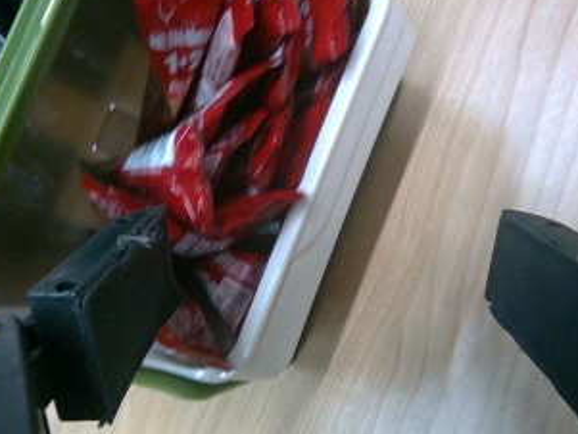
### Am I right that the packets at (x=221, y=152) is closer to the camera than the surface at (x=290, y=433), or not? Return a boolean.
true

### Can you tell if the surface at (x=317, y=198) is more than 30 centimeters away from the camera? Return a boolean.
false

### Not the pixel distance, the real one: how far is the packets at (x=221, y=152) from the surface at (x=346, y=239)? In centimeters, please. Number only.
8.0

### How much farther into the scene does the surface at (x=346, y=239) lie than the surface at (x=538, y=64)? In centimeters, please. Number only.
3.7

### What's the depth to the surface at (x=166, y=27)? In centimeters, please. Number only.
12.9

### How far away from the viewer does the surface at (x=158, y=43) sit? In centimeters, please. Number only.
13.0

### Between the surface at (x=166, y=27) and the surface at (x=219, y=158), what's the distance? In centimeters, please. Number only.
4.4

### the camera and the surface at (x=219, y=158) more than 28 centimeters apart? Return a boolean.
false

